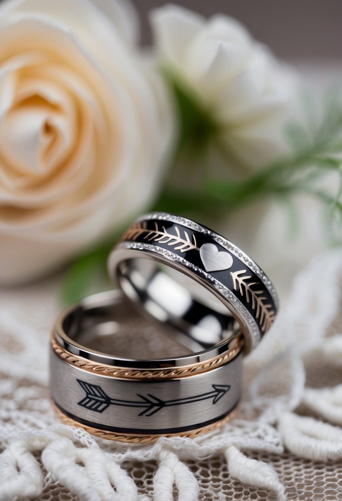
End to end, the black inlay ring seen at (197, 265) spans about 2.0 cm.
Based on the photo, the length of the wedding ring seen at (139, 379) is estimated at 2.2 cm.
Looking through the camera, the black inlay ring seen at (197, 265) is about 8.9 cm away.
Looking through the camera, the wedding ring seen at (139, 379) is about 8.7 cm away.
